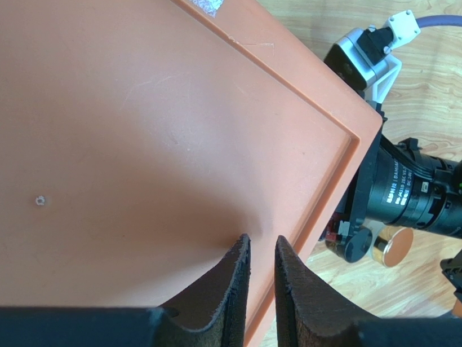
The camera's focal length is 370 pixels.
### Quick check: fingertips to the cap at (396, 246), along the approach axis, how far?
6in.

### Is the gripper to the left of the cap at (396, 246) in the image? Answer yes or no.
Yes.

